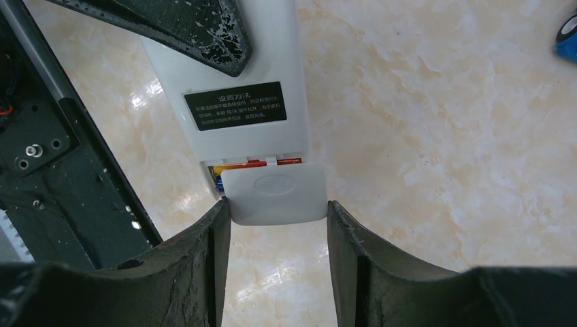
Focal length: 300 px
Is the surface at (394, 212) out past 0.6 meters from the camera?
no
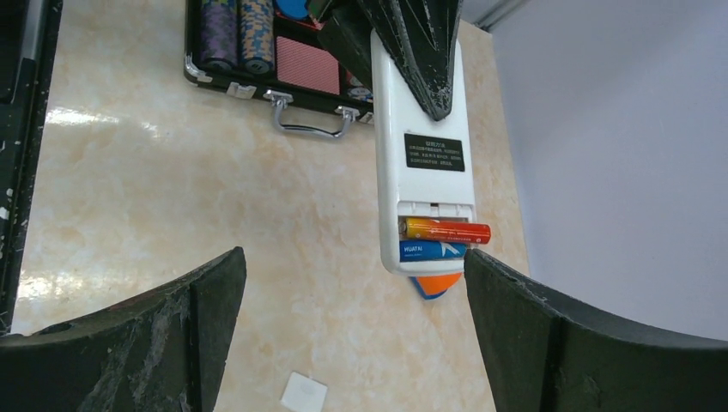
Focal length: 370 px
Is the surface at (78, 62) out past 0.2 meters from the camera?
yes
